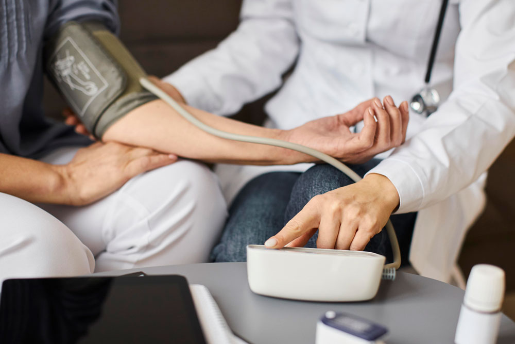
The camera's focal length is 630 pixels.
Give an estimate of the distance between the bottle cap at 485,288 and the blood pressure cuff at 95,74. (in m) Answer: 0.552 metres
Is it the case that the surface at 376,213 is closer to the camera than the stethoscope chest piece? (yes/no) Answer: yes
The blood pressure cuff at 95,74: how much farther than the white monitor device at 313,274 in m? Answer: 0.271 metres
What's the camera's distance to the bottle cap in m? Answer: 0.493 metres
